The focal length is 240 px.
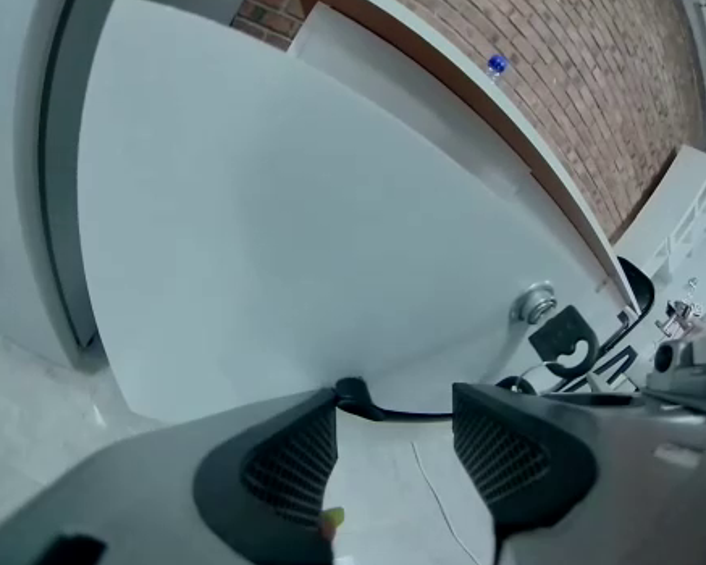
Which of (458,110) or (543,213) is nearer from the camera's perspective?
(458,110)

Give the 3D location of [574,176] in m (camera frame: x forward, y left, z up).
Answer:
(0.793, -1.006, 0.491)

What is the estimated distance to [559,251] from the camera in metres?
0.377

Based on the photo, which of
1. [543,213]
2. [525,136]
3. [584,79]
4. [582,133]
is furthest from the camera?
[582,133]

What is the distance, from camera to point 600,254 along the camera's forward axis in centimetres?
34.5

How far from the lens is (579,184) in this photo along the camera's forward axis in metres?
0.817

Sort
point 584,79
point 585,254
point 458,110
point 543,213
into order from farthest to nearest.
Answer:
point 584,79 → point 585,254 → point 543,213 → point 458,110

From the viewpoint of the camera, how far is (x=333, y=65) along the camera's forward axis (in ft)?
0.610

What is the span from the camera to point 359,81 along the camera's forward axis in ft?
0.646

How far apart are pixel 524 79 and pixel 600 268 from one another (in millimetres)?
696

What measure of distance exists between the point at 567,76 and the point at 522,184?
87.6cm

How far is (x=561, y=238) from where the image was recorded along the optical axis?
357 mm

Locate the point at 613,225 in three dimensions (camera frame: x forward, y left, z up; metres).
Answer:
(0.982, -1.588, 0.347)

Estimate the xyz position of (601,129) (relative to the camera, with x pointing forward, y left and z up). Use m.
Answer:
(0.640, -1.098, 0.697)

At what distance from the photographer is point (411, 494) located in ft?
1.769

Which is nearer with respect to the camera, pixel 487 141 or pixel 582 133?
pixel 487 141

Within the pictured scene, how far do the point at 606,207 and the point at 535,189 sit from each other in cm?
132.4

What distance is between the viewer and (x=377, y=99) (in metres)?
0.209

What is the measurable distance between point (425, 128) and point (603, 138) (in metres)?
1.247

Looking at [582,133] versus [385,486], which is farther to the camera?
[582,133]

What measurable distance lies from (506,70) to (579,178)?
25.74 inches

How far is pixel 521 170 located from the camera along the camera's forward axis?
261 mm

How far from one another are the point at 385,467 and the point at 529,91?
4.276 feet
